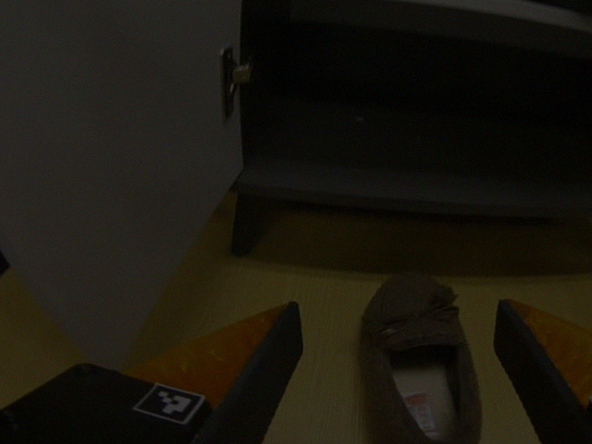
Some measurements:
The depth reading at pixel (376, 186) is 33 centimeters.
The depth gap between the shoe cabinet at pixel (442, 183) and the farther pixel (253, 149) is 6 centimeters.
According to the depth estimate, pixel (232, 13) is 26 centimeters from the camera.
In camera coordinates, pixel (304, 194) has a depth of 33 centimeters.
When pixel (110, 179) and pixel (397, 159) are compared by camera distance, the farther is pixel (397, 159).
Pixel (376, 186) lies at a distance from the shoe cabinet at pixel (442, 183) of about 6 centimeters.
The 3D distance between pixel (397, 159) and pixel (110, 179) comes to 28 centimeters.
